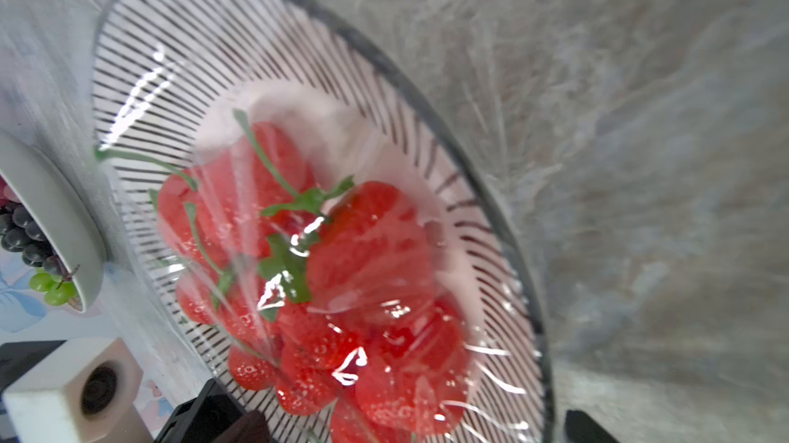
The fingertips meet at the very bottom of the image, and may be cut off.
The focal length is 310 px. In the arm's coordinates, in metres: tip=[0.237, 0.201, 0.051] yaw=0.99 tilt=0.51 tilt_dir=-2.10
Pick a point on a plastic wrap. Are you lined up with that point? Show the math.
Plastic wrap: pixel (292, 141)
Going straight down, the gripper lands at: (475, 337)
Offset right in the image ≈ -0.069 m
Offset up in the image ≈ 0.069 m
Image right, in the arm's axes = (cos(yaw), sin(yaw)) = (cos(0.99), sin(0.99)) = (0.549, 0.836)
Image up, in the arm's axes = (-sin(yaw), cos(yaw)) = (-0.836, 0.549)
Move = offset right · image right + offset up · image up = -0.069 · (0.549, 0.836) + 0.069 · (-0.836, 0.549) = (-0.096, -0.020) m
Target = tip + move = (0.237, 0.201) + (-0.096, -0.020) = (0.141, 0.181) m
Length of the move = √((-0.096)² + (-0.020)²) = 0.098 m
Lined up (within 0.02 m)? 0.098 ≥ 0.02, so no
